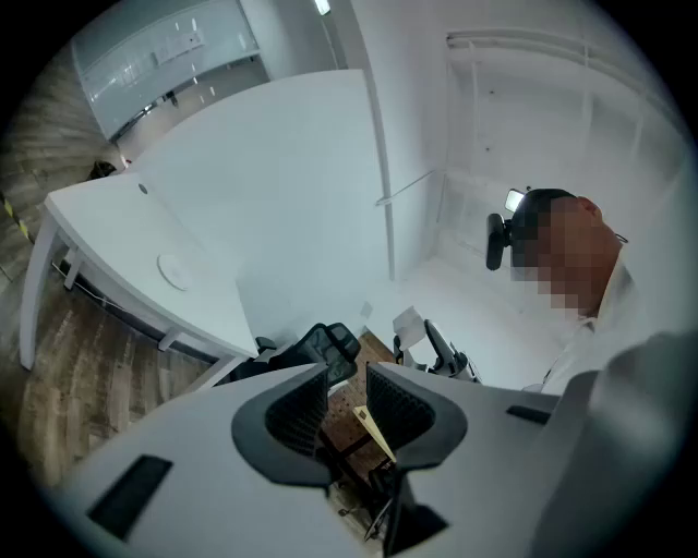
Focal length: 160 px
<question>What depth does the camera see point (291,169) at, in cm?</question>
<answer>57.1 cm.</answer>
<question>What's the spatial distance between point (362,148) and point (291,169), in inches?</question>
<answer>14.9 in.</answer>
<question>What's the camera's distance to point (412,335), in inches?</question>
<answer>11.6 in.</answer>
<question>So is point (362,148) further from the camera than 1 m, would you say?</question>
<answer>No.</answer>
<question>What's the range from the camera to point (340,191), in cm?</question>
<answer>72.6 cm.</answer>
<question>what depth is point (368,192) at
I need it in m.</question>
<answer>0.810 m.</answer>
